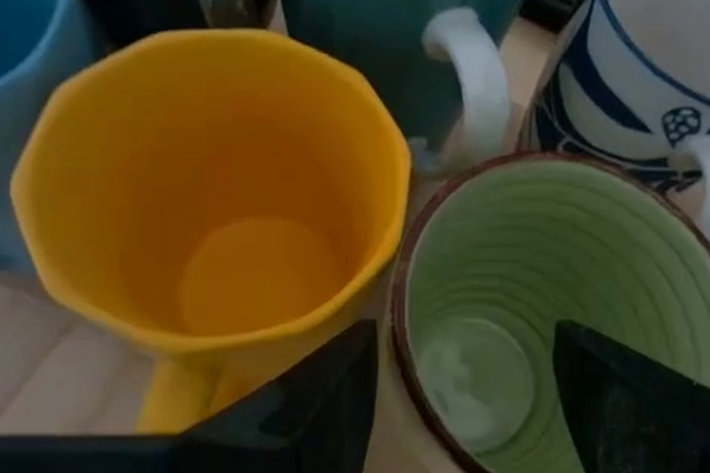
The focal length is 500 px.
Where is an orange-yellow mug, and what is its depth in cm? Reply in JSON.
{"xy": [212, 174], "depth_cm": 17.7}
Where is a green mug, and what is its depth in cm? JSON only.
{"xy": [546, 243], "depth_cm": 15.8}
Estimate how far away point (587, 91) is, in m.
0.171
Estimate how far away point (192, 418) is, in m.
0.115
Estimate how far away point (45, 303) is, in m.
0.229
